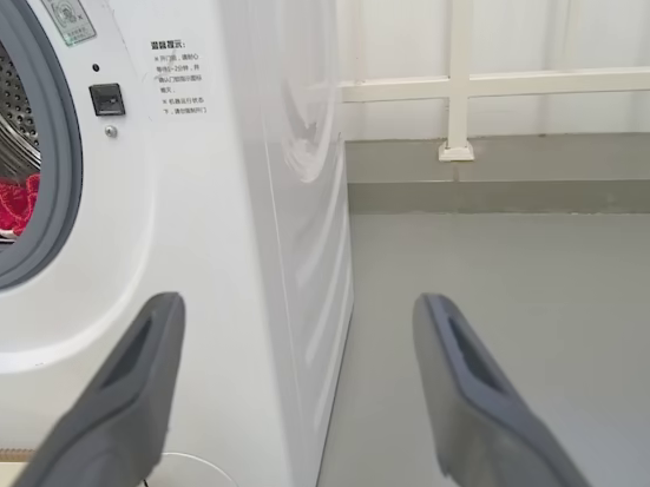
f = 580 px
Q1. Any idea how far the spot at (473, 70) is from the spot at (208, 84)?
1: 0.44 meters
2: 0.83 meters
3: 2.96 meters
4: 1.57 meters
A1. 2

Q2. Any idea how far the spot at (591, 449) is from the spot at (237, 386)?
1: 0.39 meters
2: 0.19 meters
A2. 1

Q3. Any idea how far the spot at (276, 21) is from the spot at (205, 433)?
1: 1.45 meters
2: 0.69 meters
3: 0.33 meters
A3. 3

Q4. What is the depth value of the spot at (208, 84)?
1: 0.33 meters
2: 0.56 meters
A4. 1

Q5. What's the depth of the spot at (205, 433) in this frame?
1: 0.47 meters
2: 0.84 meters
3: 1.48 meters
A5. 1

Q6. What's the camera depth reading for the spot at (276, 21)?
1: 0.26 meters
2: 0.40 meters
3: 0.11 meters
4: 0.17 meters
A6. 2

